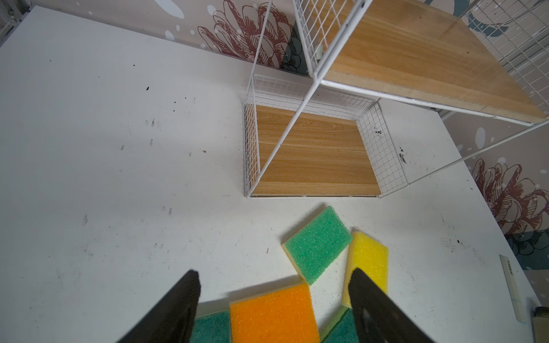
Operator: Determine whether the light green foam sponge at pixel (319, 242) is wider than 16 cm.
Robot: Nope.
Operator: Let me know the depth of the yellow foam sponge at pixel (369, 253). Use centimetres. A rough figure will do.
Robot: Depth: 34 cm.
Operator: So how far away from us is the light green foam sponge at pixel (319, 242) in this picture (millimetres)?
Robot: About 323 mm.
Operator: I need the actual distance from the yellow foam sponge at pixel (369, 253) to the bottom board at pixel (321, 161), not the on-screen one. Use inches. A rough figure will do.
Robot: My estimate is 7 in.
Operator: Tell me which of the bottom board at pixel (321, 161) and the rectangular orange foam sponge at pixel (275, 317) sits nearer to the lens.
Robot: The rectangular orange foam sponge, it seems.
